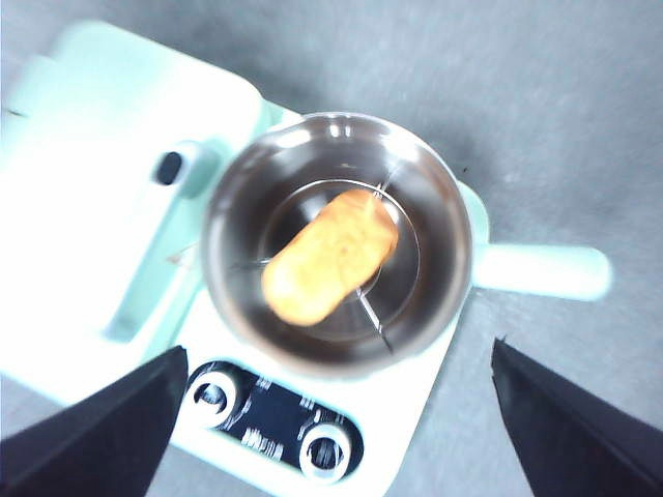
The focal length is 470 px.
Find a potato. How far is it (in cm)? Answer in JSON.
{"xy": [329, 255], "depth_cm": 26.1}
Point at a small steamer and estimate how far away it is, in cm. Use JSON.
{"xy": [434, 207], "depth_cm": 26.3}
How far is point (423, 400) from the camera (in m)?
0.327
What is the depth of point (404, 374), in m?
0.329
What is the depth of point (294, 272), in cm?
26.2
